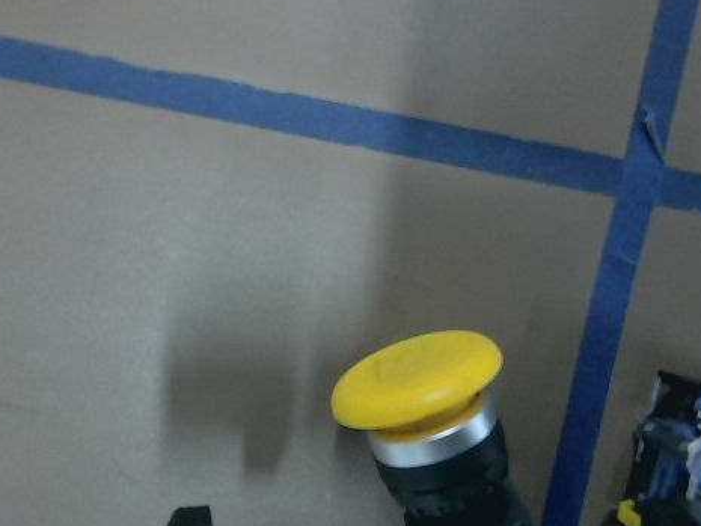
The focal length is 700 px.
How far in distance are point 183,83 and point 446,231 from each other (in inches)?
2.96

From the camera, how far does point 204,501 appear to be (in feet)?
0.59

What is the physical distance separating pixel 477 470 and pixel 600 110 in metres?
0.10

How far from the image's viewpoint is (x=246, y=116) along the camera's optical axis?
0.17 meters

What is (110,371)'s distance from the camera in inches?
7.04

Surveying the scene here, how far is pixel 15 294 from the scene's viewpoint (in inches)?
6.98

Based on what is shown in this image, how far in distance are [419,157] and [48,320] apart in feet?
0.34

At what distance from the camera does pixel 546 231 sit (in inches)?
6.99

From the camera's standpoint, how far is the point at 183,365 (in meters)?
0.18

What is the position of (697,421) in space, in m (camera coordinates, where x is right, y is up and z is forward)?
(0.079, -0.036, 0.158)

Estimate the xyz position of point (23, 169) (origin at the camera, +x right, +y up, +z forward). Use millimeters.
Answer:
(-81, 23, 175)

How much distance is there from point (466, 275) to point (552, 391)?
0.124 ft

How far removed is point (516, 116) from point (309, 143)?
52 millimetres

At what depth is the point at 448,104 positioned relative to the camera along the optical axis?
17.5 centimetres

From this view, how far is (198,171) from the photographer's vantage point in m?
0.18

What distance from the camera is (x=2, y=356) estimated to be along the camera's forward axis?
0.18 metres

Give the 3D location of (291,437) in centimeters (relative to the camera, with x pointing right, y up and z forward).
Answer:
(-1.5, -4.5, 18.1)

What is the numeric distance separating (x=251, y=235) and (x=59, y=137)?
5.3 cm
